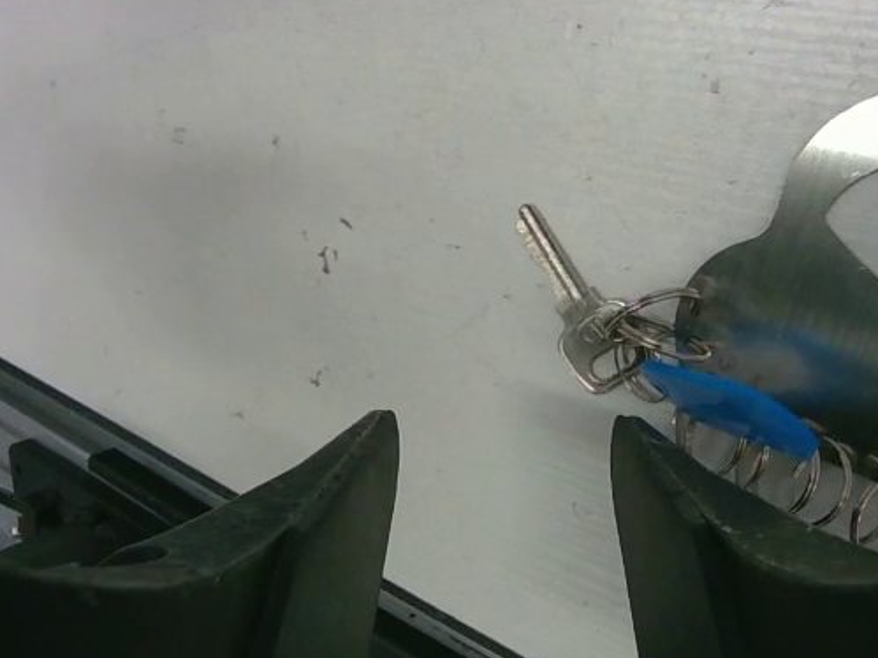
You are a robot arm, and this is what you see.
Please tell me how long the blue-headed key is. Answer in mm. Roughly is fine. 40
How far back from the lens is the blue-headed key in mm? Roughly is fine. 156
